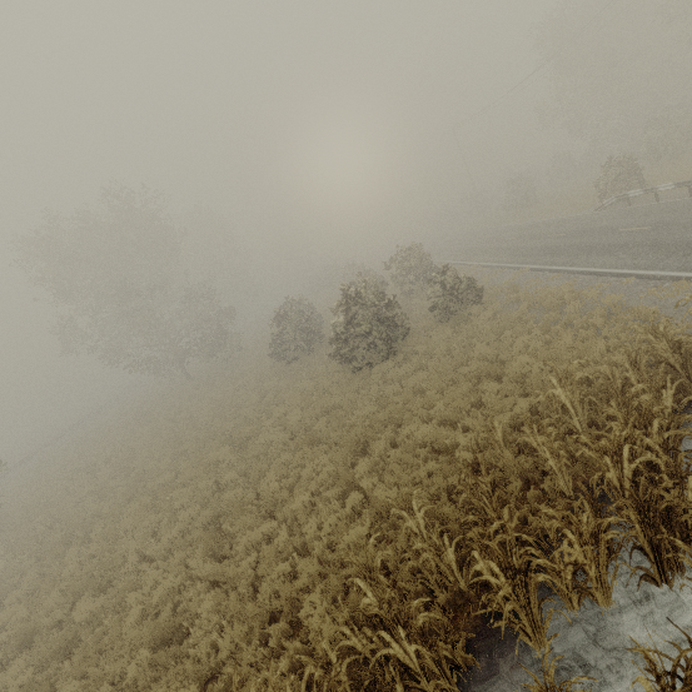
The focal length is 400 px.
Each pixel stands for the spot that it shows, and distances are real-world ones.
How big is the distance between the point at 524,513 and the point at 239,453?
1192cm

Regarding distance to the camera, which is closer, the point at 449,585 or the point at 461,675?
the point at 461,675

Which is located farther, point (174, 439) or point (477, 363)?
point (174, 439)

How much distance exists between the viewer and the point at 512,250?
81.5 ft

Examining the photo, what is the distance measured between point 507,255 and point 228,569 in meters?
22.5

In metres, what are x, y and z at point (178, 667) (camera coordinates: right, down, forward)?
(-2.94, 5.66, 7.43)

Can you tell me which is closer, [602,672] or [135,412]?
[602,672]

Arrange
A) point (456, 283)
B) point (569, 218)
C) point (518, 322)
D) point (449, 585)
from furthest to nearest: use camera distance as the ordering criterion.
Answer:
point (569, 218) → point (456, 283) → point (518, 322) → point (449, 585)

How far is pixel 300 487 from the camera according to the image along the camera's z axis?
11.7 meters

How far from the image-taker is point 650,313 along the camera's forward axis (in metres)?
10.5

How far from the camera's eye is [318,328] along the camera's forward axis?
26.3 m

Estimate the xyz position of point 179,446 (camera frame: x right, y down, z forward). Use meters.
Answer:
(-8.18, 4.91, 20.43)

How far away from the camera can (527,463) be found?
7724mm

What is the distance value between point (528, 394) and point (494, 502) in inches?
227

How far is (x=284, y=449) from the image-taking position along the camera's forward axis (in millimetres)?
13663

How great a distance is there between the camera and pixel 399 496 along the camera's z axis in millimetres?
9090

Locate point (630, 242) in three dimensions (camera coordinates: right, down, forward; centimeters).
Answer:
(1187, -435, 1600)

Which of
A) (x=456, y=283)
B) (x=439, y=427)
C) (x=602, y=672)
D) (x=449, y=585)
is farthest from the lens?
(x=456, y=283)
